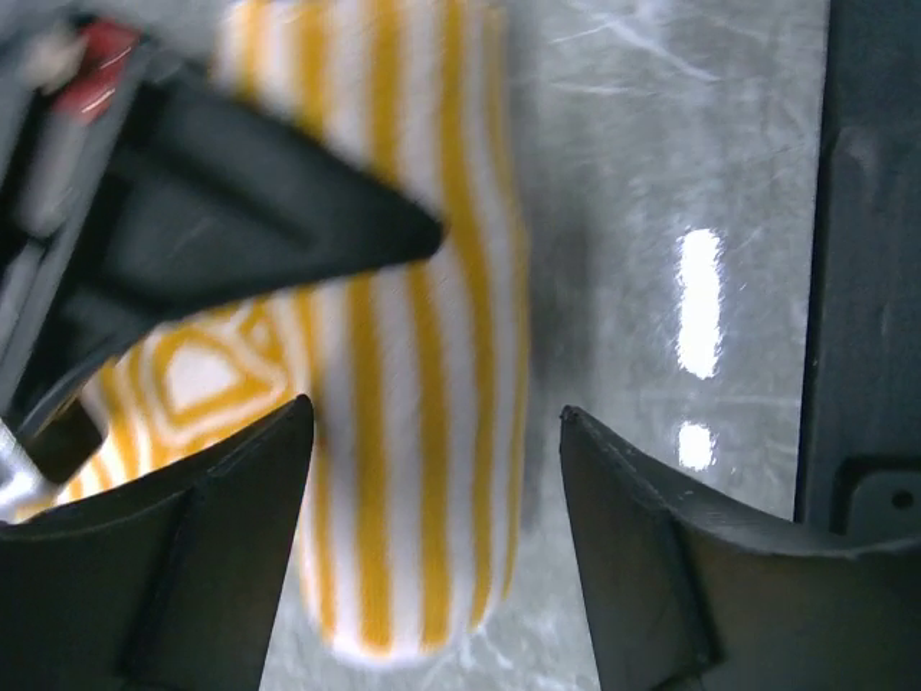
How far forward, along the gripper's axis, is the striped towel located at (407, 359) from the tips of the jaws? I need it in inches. Approximately 0.9 in
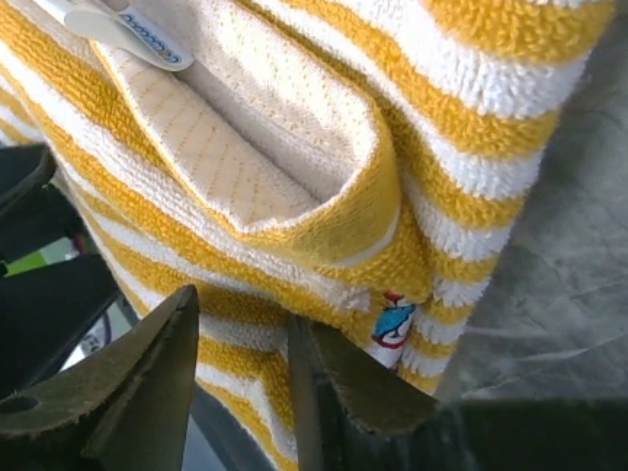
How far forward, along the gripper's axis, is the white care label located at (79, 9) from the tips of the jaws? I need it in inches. Approximately 1.1 in
